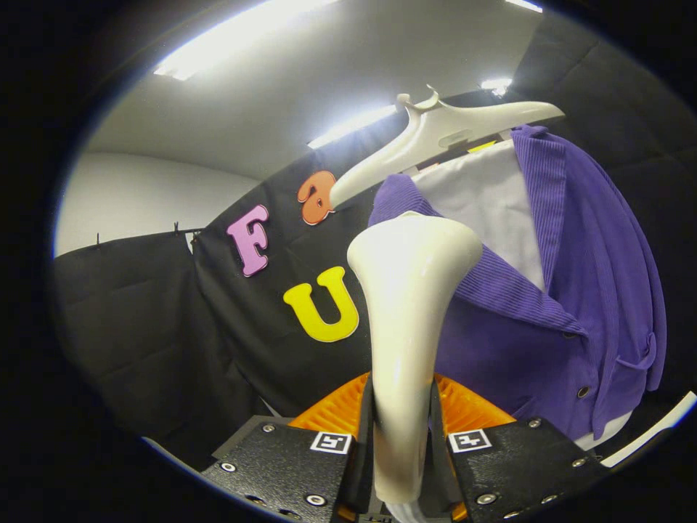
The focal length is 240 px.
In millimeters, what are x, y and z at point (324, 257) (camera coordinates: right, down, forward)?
(-95, -18, 919)

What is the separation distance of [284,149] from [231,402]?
2.758 m

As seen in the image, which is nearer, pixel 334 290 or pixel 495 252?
pixel 495 252

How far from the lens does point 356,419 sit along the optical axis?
8.3 centimetres

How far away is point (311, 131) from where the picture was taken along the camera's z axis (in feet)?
7.612

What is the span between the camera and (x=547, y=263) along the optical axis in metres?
0.179

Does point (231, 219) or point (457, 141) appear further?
point (231, 219)

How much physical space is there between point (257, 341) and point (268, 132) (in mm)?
2222

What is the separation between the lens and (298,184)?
98.9 cm

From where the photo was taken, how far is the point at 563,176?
0.156 meters

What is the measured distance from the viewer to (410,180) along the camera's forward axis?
0.250 metres

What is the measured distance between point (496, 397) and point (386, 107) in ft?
9.989

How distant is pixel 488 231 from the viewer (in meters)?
0.219

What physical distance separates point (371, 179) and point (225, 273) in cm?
97.7

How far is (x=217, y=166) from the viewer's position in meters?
2.102

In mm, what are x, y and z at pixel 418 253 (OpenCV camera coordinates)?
(38, -5, 127)

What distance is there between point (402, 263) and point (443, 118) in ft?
0.851

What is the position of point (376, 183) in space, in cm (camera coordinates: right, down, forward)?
(3.3, -11.7, 29.4)

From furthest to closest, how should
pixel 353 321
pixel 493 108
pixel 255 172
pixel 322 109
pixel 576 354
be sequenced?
1. pixel 255 172
2. pixel 322 109
3. pixel 353 321
4. pixel 493 108
5. pixel 576 354

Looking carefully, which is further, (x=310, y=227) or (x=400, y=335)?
(x=310, y=227)

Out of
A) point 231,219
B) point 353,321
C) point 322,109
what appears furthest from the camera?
point 322,109

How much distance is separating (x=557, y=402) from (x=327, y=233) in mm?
900

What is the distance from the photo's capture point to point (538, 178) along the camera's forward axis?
0.174 metres
